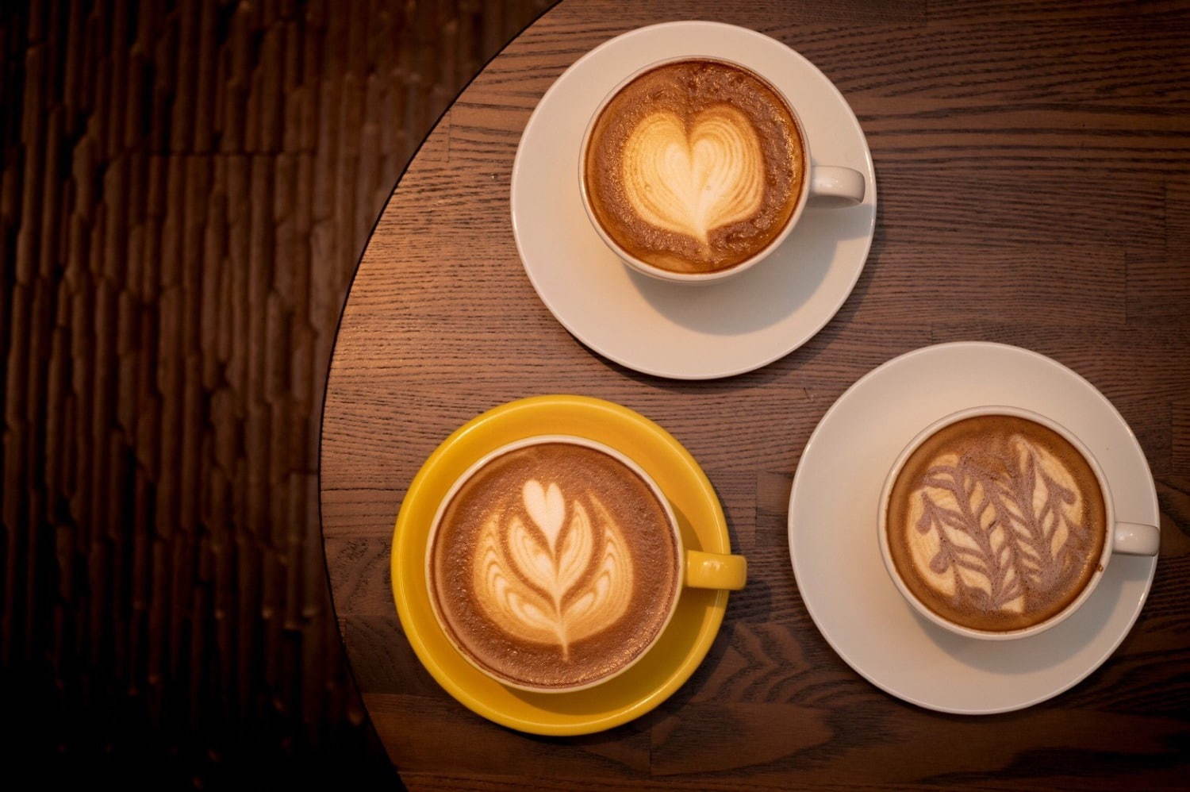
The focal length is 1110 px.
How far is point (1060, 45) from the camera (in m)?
0.486
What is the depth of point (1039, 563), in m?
0.444
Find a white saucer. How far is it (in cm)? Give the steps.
Location: (857, 556)
Edge pixels: (925, 349), (982, 713)
Size in the image = sqrt((982 - 925)**2 + (713 - 349)**2) = 368 px
Physical size ~ 15.6 cm
Distance from the camera = focal length * physical size / size in the image = 1110 * 15.6 / 368 = 47.1 cm
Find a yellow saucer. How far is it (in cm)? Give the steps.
Location: (675, 636)
Edge pixels: (556, 395), (570, 734)
Size in the image = sqrt((570 - 556)**2 + (734 - 395)**2) = 339 px
Physical size ~ 14.3 cm
Distance from the camera = focal length * physical size / size in the image = 1110 * 14.3 / 339 = 46.8 cm
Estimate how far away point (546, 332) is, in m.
0.486
